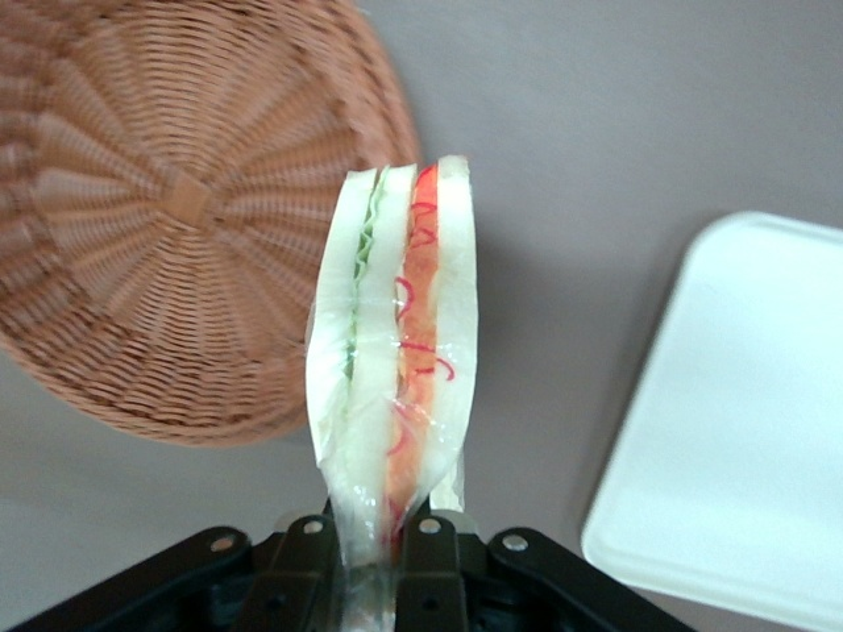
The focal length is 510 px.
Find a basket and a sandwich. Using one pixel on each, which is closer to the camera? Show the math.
Basket: at (158, 223), depth: about 32.0 cm
Sandwich: at (395, 356), depth: about 14.1 cm
Depths: 14.1 < 32.0
Closer to the camera: sandwich
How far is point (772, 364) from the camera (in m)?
0.317
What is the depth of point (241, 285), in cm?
32.5
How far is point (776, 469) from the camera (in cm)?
33.7
